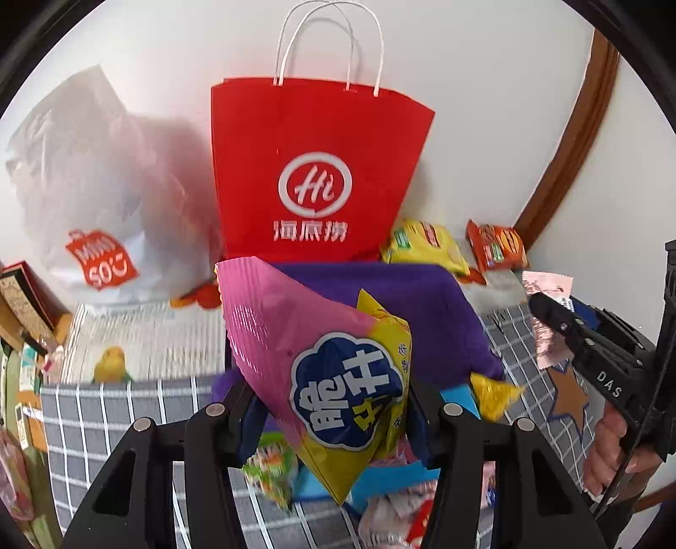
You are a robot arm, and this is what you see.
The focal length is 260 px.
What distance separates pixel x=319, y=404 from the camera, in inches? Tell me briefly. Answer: Pixel x=319, y=404 has a depth from the camera of 2.9 inches.
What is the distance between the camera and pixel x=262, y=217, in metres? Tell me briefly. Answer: The camera is separated from pixel x=262, y=217 by 0.294 metres.
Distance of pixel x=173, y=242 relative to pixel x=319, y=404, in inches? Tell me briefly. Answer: distance from pixel x=319, y=404 to pixel x=173, y=242 is roughly 10.9 inches
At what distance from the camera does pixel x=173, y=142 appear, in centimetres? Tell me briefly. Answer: The depth of pixel x=173, y=142 is 25.8 centimetres.
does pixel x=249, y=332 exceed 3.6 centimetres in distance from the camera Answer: Yes.
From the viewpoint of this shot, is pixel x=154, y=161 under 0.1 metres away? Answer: No.
